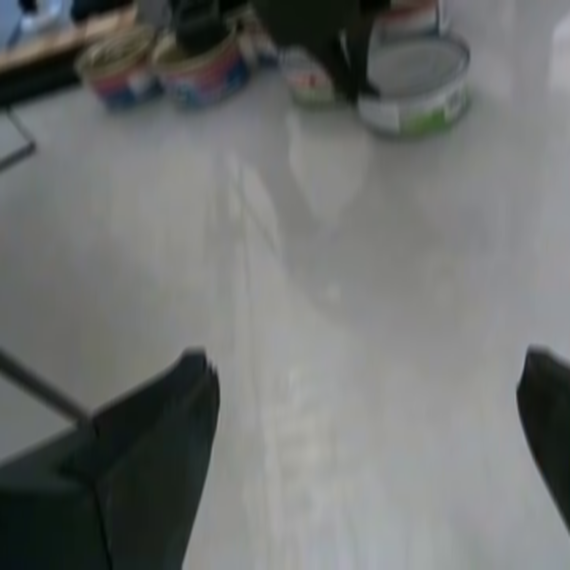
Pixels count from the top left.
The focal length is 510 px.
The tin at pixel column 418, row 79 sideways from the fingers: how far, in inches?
right 2 inches
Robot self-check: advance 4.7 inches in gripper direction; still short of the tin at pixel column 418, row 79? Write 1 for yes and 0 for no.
1
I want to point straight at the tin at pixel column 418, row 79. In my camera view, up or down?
up
